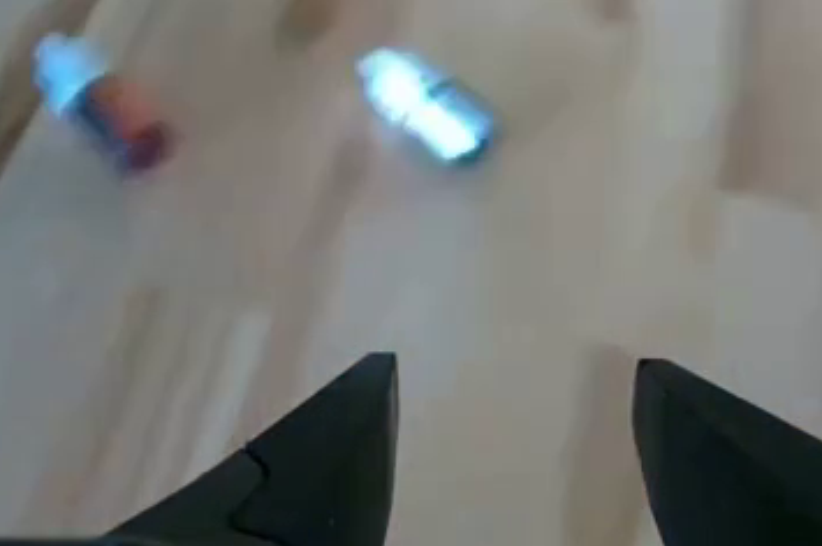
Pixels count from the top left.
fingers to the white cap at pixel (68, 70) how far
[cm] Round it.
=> 19
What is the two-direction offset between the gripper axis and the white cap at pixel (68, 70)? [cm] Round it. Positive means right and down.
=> (-13, -3)
